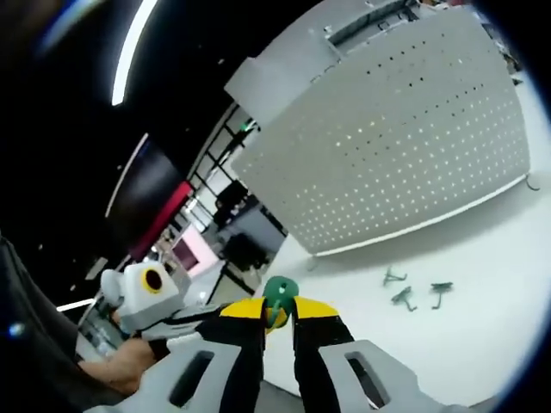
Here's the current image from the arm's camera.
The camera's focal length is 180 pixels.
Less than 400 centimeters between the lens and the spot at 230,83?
Yep.
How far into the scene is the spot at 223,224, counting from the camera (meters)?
3.010 meters.
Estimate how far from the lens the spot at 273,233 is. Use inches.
101.1 inches.
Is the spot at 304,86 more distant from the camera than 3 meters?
Nope.
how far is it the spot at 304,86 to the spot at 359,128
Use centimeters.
257.2 centimeters.
